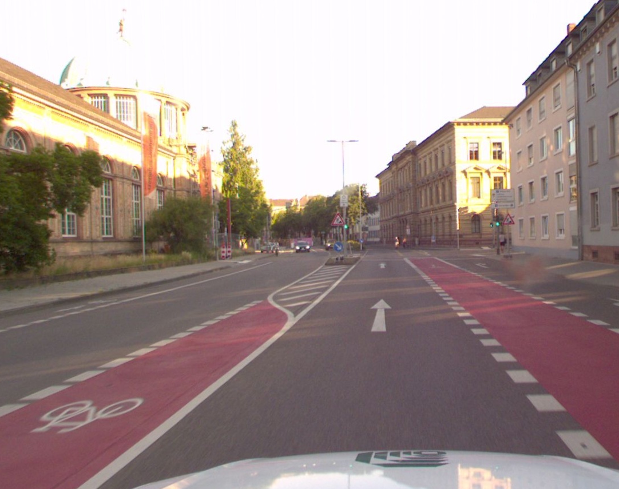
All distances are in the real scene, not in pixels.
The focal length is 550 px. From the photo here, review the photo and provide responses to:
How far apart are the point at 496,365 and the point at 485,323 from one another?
299 cm

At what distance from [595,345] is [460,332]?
207 cm

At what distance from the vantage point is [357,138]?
40847mm

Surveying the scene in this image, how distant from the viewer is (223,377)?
6236 millimetres

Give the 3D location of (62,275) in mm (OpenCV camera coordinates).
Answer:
(-9935, 1282, 24824)

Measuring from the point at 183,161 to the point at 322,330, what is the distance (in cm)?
4784

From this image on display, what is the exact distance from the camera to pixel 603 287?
15.2 m

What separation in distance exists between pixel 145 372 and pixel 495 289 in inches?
422

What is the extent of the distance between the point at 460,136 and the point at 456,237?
1292 cm

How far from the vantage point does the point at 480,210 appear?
69928 millimetres

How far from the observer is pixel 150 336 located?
9560 mm

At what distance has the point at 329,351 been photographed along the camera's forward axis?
7.35 m

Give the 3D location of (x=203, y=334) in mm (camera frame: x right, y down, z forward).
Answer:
(-1624, 1438, 9302)

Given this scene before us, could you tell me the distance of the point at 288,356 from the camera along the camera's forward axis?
7.24 meters

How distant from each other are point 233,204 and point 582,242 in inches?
1818

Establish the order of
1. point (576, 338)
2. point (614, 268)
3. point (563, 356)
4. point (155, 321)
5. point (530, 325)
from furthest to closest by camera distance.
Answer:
point (614, 268), point (155, 321), point (530, 325), point (576, 338), point (563, 356)

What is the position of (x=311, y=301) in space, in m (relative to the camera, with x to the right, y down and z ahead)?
(0.13, 1.32, 13.25)

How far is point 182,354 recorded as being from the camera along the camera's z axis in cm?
783

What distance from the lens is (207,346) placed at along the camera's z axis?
325 inches

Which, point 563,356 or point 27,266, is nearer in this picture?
point 563,356

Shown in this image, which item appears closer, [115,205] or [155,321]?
[155,321]

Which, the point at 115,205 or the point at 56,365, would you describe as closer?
the point at 56,365

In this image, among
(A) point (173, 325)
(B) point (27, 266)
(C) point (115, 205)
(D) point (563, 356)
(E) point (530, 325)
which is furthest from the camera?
(C) point (115, 205)
